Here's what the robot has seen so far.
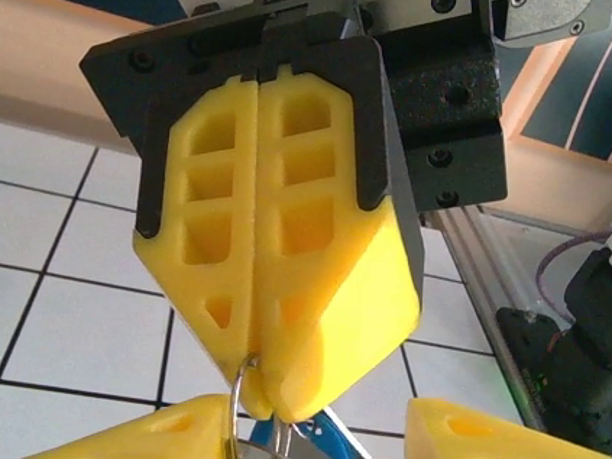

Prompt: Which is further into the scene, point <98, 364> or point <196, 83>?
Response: point <98, 364>

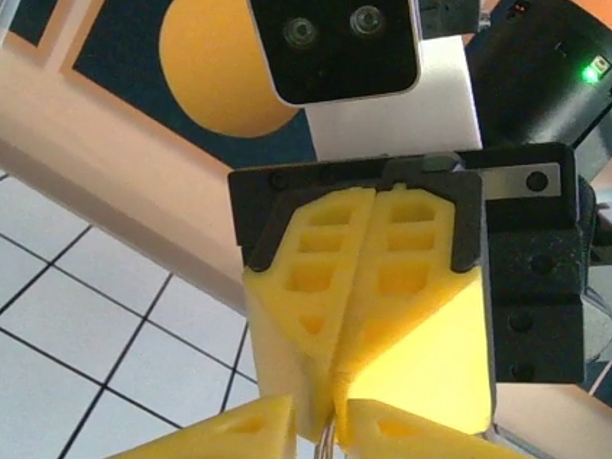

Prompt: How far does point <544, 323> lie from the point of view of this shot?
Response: approximately 6.3 inches

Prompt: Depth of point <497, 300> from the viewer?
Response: approximately 6.5 inches

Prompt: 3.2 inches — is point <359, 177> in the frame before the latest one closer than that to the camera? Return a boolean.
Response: false

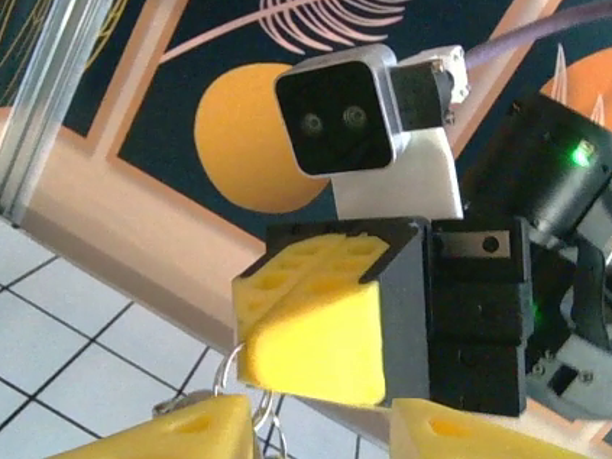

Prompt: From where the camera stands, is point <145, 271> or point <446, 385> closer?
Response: point <446, 385>

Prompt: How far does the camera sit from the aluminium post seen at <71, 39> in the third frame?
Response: approximately 25.4 inches

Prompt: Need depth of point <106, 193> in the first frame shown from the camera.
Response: approximately 21.0 inches

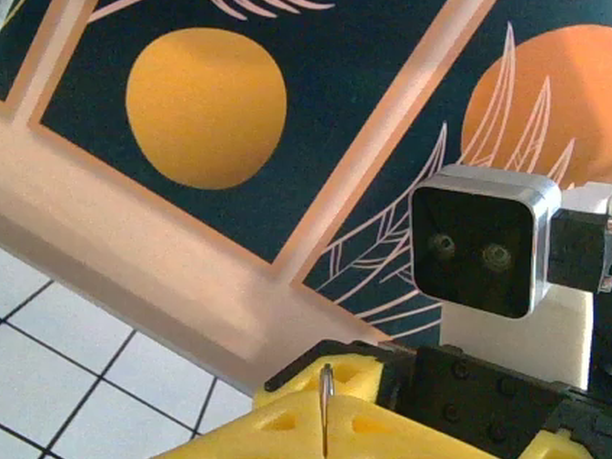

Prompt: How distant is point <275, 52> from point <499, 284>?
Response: approximately 19.1 inches

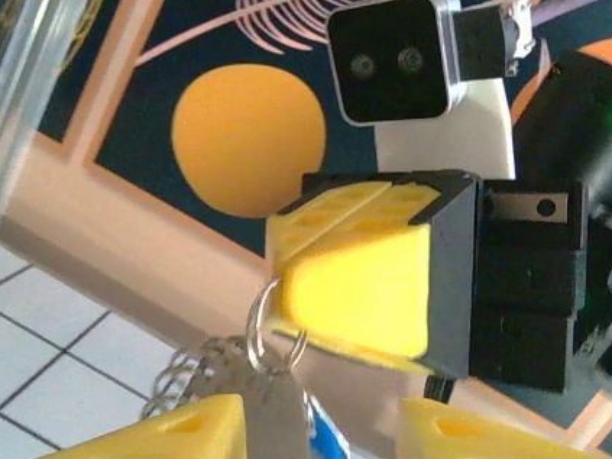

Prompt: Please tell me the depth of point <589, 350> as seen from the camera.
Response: approximately 9.8 inches

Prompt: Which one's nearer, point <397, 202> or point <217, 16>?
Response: point <397, 202>

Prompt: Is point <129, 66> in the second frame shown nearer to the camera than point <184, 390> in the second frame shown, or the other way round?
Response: point <184, 390> in the second frame shown

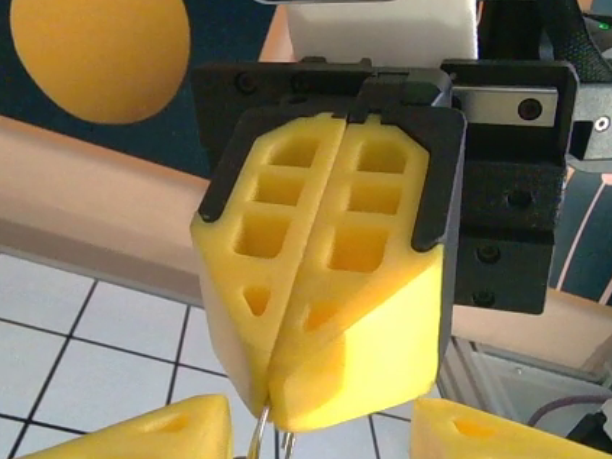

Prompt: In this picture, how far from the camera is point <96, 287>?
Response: approximately 23.5 inches

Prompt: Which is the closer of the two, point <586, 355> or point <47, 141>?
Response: point <47, 141>

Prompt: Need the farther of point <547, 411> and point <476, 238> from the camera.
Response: point <547, 411>

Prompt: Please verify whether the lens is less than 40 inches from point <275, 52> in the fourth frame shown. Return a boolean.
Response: true

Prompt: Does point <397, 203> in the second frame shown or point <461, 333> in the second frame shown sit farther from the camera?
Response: point <397, 203> in the second frame shown

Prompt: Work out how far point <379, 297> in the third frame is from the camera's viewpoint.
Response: approximately 6.2 inches

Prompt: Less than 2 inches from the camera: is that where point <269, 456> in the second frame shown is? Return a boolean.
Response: false

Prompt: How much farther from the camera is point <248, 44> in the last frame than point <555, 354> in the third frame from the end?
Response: 16.1 inches

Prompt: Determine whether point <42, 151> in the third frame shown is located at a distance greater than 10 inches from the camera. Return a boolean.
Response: true

